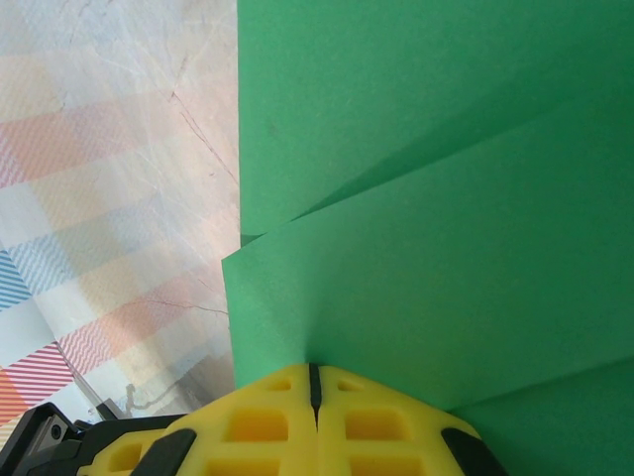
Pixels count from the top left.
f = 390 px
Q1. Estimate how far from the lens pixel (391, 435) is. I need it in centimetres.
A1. 7.0 centimetres

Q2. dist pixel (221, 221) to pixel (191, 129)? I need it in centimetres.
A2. 2.3 centimetres

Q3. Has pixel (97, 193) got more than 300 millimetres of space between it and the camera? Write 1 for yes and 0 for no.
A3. 0

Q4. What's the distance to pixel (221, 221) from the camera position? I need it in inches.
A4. 3.8 inches

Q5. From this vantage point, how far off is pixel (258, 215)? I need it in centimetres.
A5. 8.2 centimetres

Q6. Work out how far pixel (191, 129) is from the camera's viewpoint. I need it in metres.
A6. 0.087 metres

